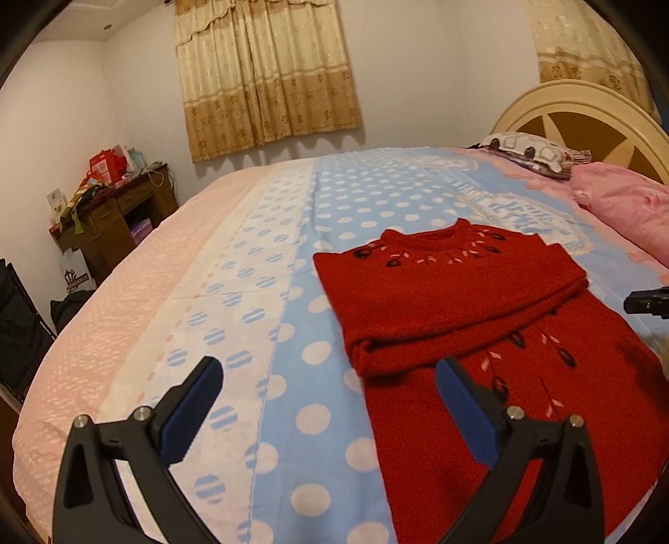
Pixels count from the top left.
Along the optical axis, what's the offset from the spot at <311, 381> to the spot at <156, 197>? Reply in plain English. 154.2cm behind.
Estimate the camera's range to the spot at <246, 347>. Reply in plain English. The camera is 27.8cm from the spot at <246, 347>.
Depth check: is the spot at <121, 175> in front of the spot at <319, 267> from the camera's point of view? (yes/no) No
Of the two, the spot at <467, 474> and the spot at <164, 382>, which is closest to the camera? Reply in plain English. Closer: the spot at <467, 474>
